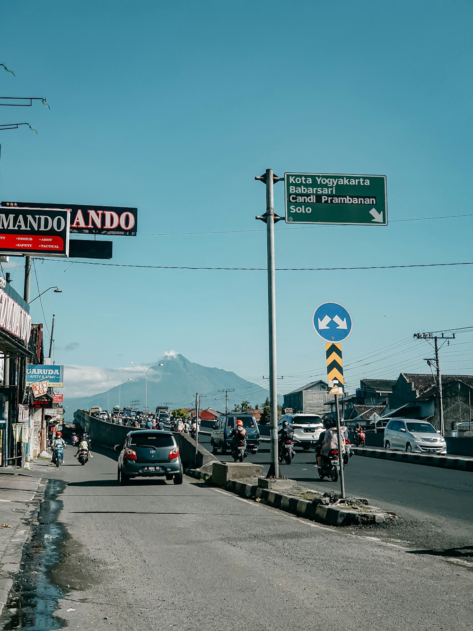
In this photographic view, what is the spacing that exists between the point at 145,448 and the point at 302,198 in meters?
8.68

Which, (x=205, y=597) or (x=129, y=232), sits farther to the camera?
(x=129, y=232)

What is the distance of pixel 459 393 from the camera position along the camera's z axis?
72.9 metres

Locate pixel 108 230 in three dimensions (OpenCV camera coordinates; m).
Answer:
(-6.13, -4.06, 30.27)

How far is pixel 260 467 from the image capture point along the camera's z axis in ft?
57.3

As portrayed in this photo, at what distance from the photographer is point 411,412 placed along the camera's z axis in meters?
74.6

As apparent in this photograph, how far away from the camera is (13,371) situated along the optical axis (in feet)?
97.1

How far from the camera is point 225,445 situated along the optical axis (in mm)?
31844

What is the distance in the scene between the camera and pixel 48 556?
8281 mm

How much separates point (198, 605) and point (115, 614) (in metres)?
0.74

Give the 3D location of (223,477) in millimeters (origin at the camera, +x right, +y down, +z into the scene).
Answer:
(-356, 4443, 17297)

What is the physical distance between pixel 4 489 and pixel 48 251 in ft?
30.0

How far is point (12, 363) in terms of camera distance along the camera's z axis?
29.3 metres

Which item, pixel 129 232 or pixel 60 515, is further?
pixel 129 232

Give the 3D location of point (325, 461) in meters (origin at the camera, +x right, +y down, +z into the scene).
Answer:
(2.44, 4.01, 17.41)

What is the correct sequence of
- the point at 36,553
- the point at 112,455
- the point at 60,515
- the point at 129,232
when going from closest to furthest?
the point at 36,553, the point at 60,515, the point at 129,232, the point at 112,455

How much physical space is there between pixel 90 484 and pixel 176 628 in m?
14.9

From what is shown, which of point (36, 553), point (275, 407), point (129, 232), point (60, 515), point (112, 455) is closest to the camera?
point (36, 553)

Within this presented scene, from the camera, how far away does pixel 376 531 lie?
31.8ft

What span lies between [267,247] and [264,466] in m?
11.0

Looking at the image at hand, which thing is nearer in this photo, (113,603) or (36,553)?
(113,603)

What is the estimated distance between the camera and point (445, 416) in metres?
72.7

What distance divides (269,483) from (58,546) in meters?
6.09
